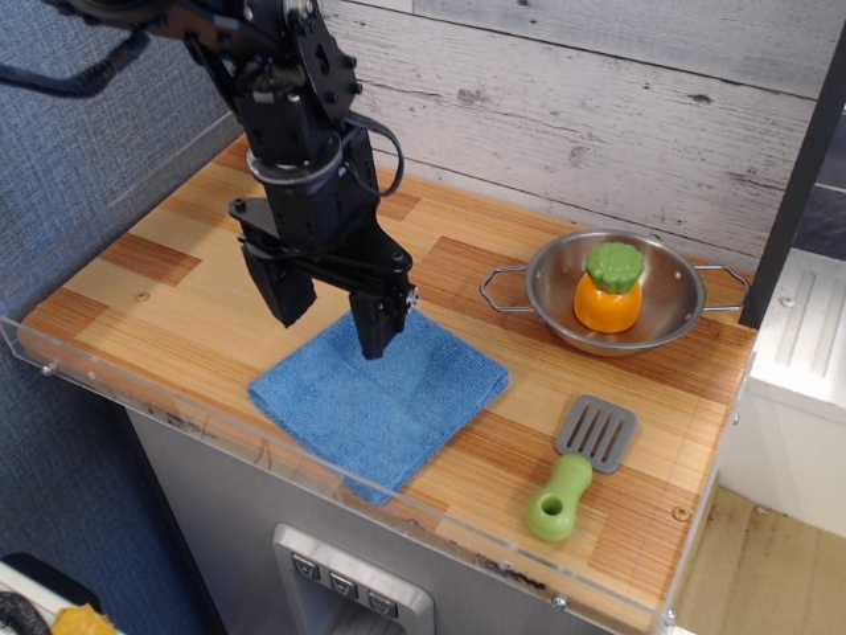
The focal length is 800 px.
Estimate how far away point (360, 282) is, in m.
0.370
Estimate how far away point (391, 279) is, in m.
0.365
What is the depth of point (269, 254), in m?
0.390
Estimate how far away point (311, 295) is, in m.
0.432
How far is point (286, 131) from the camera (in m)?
0.317
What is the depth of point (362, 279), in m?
0.371
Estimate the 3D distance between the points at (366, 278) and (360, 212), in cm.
3.2
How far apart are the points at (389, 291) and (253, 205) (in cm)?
8.3
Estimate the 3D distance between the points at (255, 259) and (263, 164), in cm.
6.9
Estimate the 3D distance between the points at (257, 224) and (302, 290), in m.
0.055
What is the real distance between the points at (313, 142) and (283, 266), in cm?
9.5
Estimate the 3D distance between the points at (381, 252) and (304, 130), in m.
0.066
